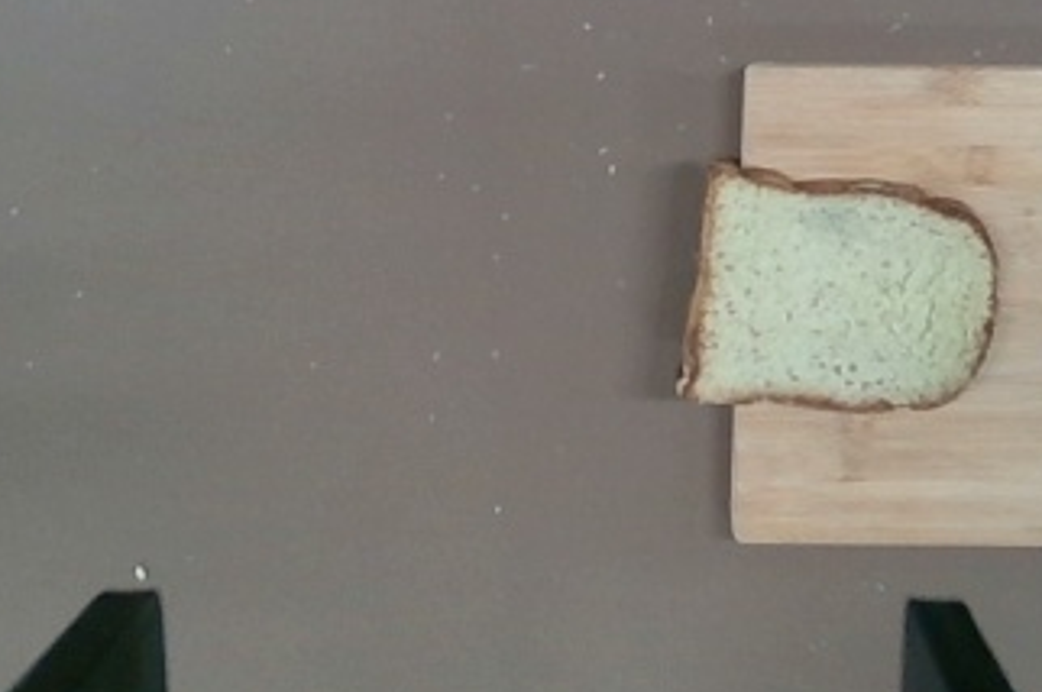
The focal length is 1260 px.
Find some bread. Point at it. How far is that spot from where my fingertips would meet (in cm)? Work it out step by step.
Where the fingertips would meet: pixel (546, 628), depth ≈ 16.4 cm
Bread: pixel (839, 289), depth ≈ 57.4 cm
Ahead = object depth - fingertip depth = 57.4 - 16.4 = 41.0 cm
Right of the fingertips ≈ 10.7 cm
Down from the fingertips ≈ -0.7 cm
Straight-line distance = sqrt(ahead^2 + right^2 + down^2) = sqrt(41.0^2 + 10.7^2 + (-0.7)^2) = 42.4 cm
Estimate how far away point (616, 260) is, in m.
0.607
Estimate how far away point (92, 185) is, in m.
0.598
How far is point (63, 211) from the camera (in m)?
0.601
